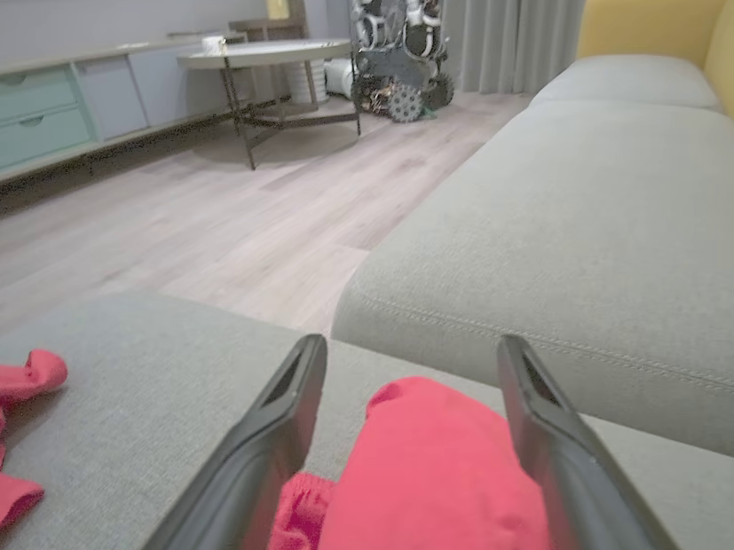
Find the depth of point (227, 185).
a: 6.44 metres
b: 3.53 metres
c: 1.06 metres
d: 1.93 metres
d
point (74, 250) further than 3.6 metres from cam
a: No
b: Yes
a
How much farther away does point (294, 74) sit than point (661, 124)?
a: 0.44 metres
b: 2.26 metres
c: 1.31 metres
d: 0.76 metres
b
